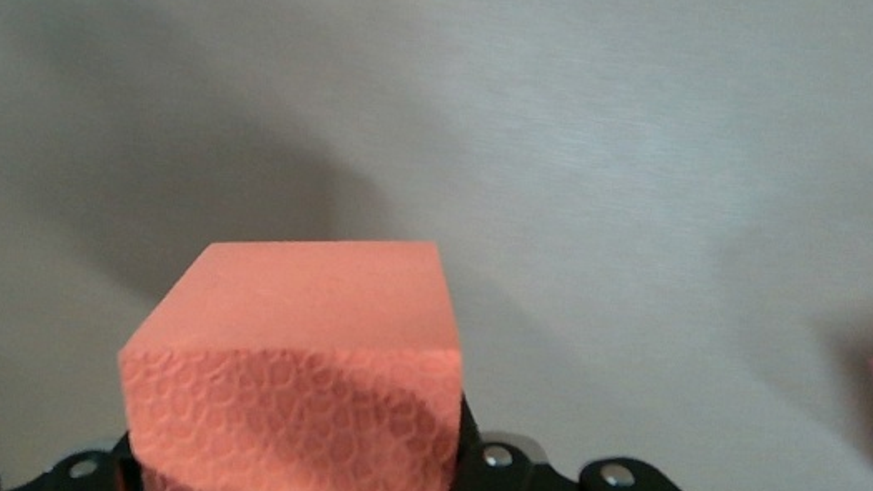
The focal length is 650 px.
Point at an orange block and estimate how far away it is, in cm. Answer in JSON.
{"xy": [291, 378], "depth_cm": 10.5}
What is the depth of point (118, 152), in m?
0.23
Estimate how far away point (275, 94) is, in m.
0.22
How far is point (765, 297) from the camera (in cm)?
22.7
